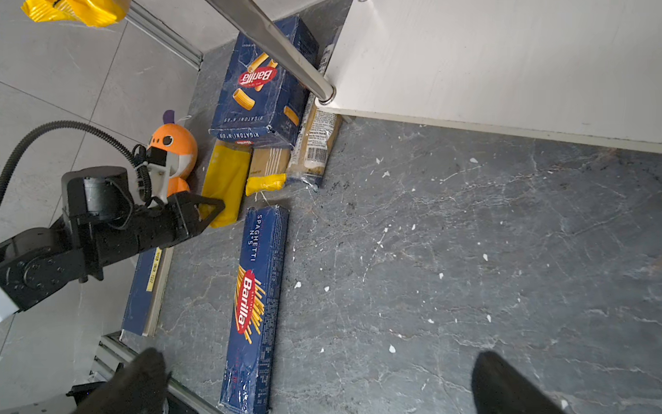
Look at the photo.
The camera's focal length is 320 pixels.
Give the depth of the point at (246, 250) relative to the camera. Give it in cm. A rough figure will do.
approx. 51 cm
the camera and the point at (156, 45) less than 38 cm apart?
no
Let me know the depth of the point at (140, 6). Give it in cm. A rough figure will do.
approx. 77 cm
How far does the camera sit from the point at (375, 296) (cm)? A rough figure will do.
approx. 41 cm
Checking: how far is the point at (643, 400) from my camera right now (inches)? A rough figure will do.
approx. 11 in
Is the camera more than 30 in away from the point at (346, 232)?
no
